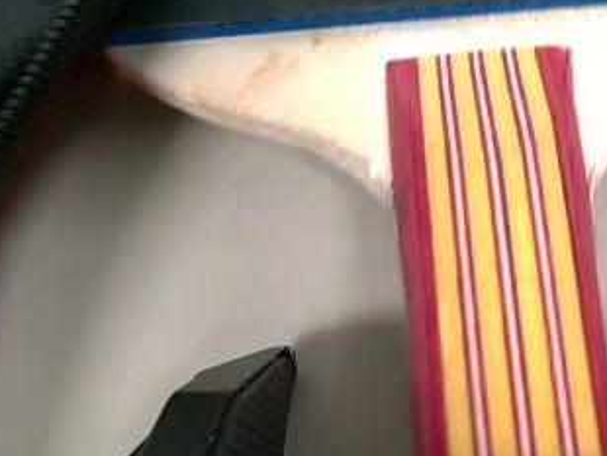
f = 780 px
| closer to camera (the table tennis paddle seen at <504, 421> vs the spot at <36, 267>) | the table tennis paddle seen at <504, 421> |
| 3D dist the spot at <202, 296> to the table tennis paddle seen at <504, 421> | 5 centimeters |
| dist the spot at <308, 231> to the spot at <480, 6> | 4 centimeters |
| estimated 3D distance, the spot at <374, 73> to the spot at <549, 290> | 4 centimeters |
| the spot at <202, 296> depth (from camera) | 12 centimeters |
| viewer distance to the spot at <16, 400> | 11 centimeters |
| the spot at <308, 231> camera depth | 12 centimeters |
